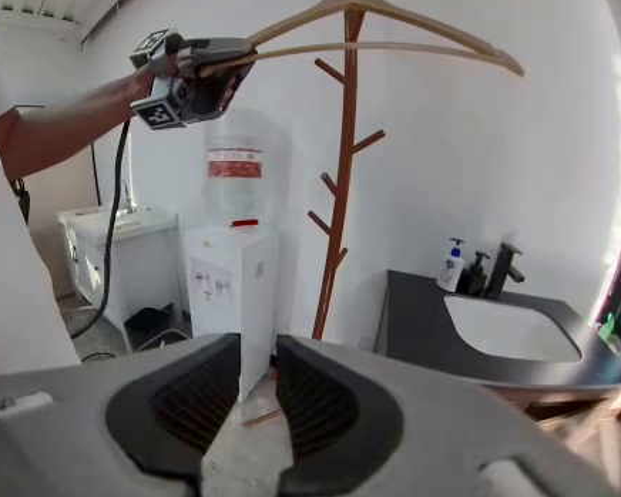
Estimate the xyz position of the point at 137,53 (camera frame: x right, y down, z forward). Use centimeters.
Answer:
(-23.4, -28.5, 17.1)

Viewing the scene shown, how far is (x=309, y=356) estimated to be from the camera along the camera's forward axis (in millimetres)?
88

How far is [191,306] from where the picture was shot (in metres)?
0.868

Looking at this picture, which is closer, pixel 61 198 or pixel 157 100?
pixel 157 100

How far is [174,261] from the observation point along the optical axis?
1209 millimetres

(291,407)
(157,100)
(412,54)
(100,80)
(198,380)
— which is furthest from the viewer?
(100,80)

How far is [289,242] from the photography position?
0.951 m

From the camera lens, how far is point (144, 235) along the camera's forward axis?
3.142 feet

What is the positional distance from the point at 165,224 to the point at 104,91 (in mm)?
1056

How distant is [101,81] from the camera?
102.4 centimetres

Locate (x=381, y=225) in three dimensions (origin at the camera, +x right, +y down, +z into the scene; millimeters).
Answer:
(265, -82, 812)

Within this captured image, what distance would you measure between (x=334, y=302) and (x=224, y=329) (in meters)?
0.487

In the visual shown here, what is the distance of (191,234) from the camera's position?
75.2 centimetres

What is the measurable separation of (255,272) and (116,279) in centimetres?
80.4

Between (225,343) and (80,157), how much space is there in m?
2.563

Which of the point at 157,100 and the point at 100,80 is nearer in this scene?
the point at 157,100

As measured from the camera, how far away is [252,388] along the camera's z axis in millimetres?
1047
